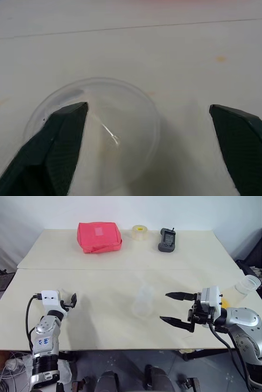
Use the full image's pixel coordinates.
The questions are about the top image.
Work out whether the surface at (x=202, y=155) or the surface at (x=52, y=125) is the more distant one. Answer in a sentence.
Ranking the surface at (x=202, y=155) and the surface at (x=52, y=125) by depth, the farther comes out as the surface at (x=202, y=155).
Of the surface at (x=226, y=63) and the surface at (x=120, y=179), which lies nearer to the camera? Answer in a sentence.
Measured from the camera, the closer of the surface at (x=226, y=63) and the surface at (x=120, y=179) is the surface at (x=120, y=179).
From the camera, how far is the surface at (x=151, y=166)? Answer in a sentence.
The distance between the lens and the surface at (x=151, y=166) is 11.6 cm.
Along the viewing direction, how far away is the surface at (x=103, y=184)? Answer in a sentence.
The z-distance from the camera to the surface at (x=103, y=184) is 11.2 cm.
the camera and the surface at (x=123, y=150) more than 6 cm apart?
Yes
